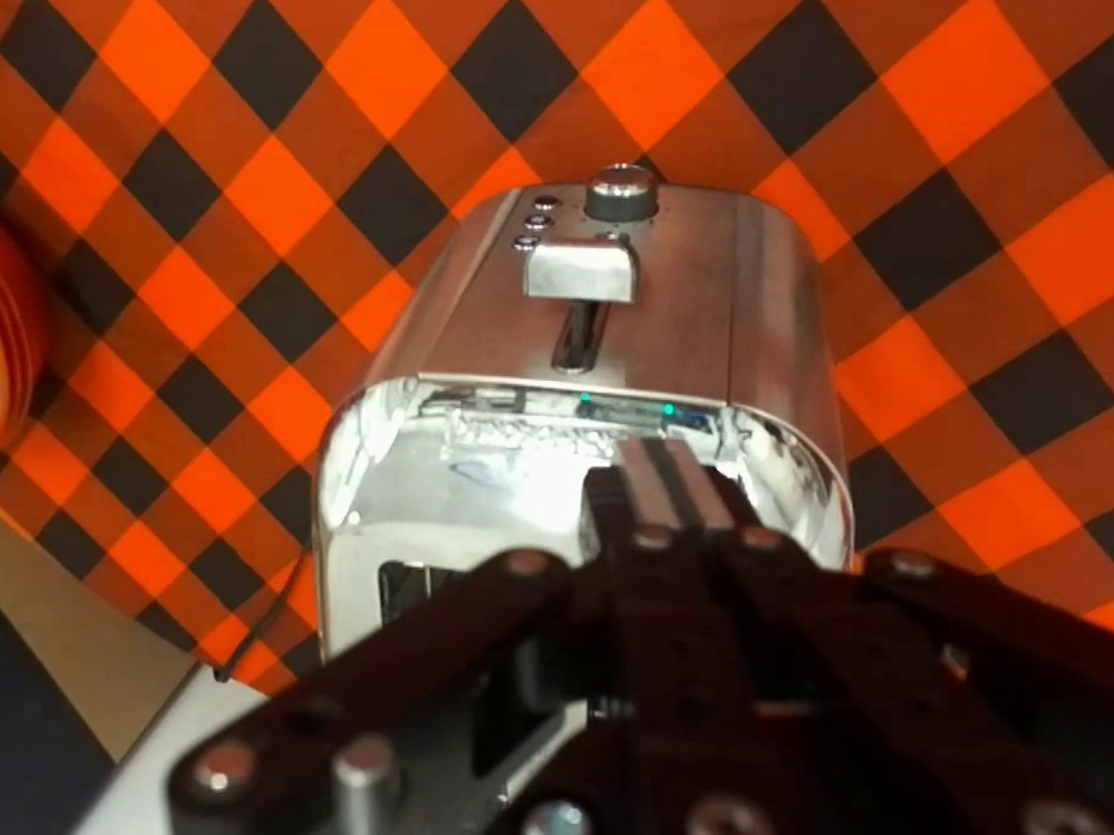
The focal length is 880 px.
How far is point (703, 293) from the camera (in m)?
0.262
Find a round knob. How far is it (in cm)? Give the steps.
Location: (622, 188)
Opposite edges: (586, 193), (656, 193)
Size in the image = 656 - 586 = 70 px
Real size ≈ 2.4 cm
Depth = focal length · real size / size in the image = 880 · 2.4 / 70 = 30.2 cm
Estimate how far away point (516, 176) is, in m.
0.374
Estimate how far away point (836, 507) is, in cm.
21.5
